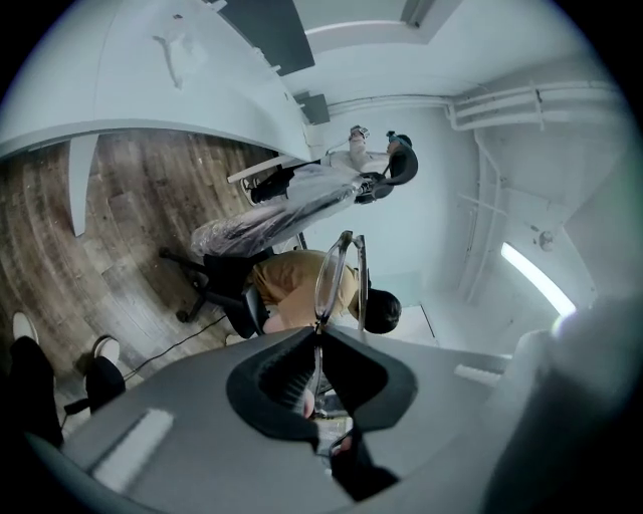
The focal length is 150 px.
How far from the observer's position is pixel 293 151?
79.3 centimetres

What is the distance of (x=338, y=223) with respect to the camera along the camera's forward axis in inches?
102.46

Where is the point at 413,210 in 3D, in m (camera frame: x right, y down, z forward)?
(1.592, -0.766, 2.286)

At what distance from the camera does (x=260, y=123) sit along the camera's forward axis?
1.432ft

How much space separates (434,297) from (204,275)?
4.218 m

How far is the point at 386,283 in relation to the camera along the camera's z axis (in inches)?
121.81

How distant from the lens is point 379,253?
277.8cm

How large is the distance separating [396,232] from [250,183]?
2393 mm

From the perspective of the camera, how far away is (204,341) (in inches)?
31.95

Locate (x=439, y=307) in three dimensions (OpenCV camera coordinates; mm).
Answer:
(2738, 1201, 2841)

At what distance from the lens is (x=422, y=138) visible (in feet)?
5.551

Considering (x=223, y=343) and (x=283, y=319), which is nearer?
(x=283, y=319)

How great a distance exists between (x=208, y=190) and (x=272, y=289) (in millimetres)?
1019

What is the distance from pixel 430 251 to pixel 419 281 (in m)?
0.759

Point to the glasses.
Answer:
(330, 277)

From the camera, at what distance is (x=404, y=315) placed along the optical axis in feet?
10.106

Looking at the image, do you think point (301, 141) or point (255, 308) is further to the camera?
point (301, 141)

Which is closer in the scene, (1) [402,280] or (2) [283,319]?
(2) [283,319]
